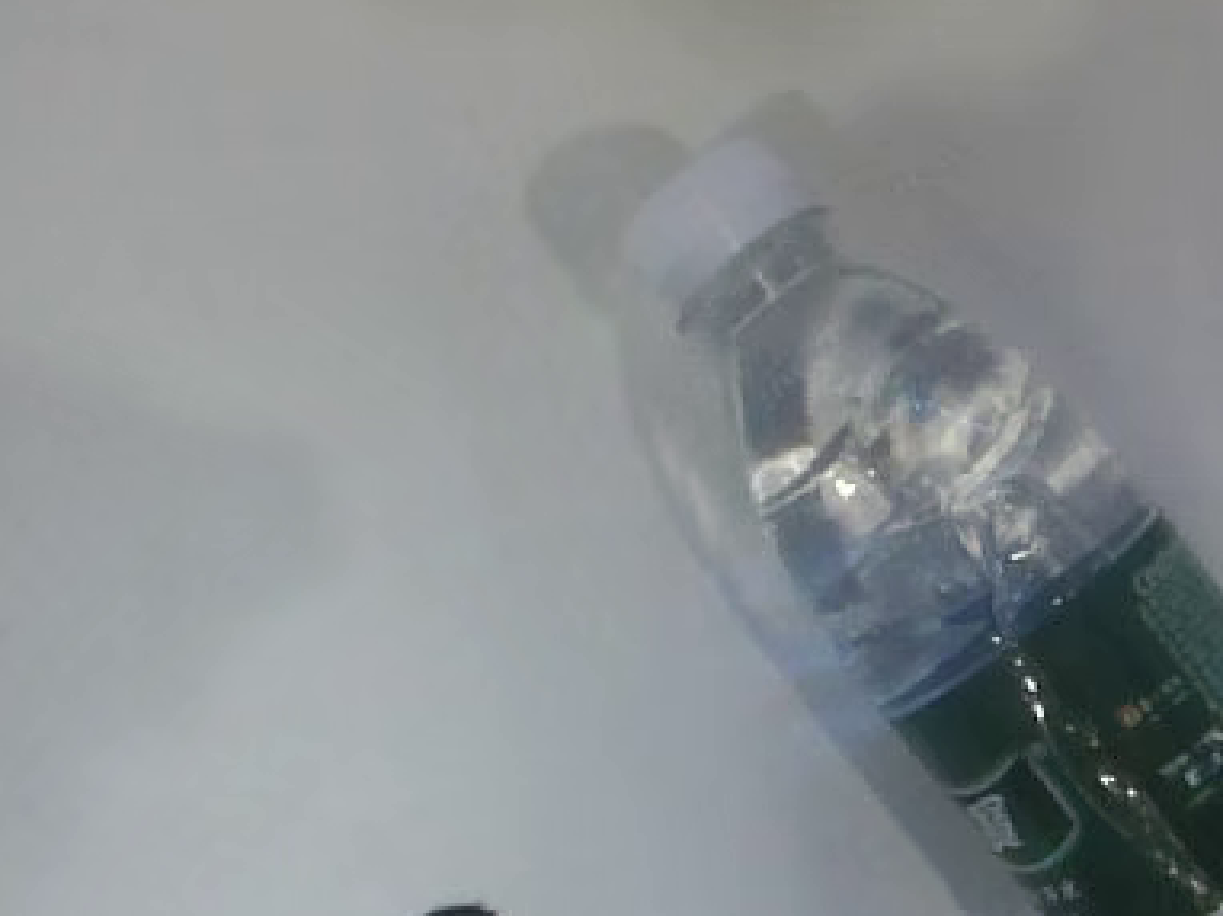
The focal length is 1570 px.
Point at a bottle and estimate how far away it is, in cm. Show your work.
Pixel: (1019, 613)
Edges: (873, 699), (1135, 494)
Span in pixels = sqrt((1135 - 873)^2 + (699 - 494)^2) = 333 px
Real span ≈ 5.5 cm
Distance from the camera = focal length * real span / span in pixels = 1570 * 5.5 / 333 = 25.9 cm
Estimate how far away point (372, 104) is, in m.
0.294
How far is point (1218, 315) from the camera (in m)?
0.315
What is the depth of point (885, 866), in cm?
30.0
